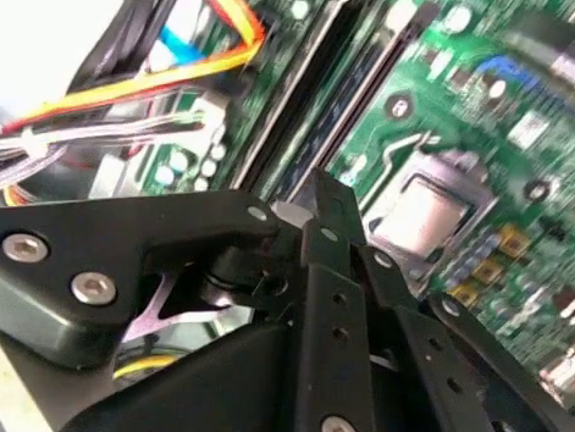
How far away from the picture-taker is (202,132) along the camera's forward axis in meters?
0.183

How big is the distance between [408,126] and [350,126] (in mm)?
24

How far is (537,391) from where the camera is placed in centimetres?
10.4

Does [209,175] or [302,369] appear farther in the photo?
[209,175]

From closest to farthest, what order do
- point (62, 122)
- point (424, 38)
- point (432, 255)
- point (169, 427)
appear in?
1. point (169, 427)
2. point (62, 122)
3. point (424, 38)
4. point (432, 255)

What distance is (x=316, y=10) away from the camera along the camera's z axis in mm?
180

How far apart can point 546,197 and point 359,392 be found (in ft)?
0.591

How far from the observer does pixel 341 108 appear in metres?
0.197

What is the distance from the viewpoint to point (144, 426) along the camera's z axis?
0.060 metres

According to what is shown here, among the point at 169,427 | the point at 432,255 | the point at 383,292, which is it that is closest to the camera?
the point at 169,427

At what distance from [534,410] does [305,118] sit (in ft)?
0.458

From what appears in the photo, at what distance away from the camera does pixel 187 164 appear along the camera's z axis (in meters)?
0.210

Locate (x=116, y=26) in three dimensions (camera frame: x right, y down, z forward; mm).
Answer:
(-47, -52, 135)

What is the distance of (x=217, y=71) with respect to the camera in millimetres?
157

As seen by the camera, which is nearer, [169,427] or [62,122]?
[169,427]

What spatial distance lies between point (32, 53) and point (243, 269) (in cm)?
16.5

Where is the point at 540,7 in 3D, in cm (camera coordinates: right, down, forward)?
(9.2, -7.6, 17.7)

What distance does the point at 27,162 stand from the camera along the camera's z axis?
16.5cm

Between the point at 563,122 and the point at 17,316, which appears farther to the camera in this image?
the point at 563,122

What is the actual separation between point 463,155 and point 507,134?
0.065 ft

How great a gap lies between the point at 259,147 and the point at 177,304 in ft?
0.345

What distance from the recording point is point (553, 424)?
93mm

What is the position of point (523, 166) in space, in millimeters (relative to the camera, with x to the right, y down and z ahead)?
(102, -21, 209)
